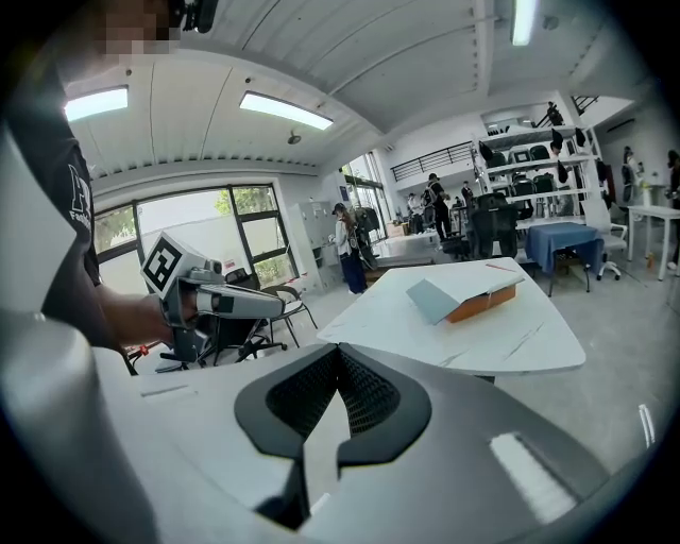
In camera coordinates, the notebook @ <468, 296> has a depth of 0.32 m.
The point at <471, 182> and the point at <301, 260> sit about 8.31 m from each other.
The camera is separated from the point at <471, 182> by 5.78 m.
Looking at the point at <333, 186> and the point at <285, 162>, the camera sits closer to the point at <285, 162>.
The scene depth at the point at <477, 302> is 0.34 m.
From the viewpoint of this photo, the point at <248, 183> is 2.77 m away.
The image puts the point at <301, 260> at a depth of 3.28 m.
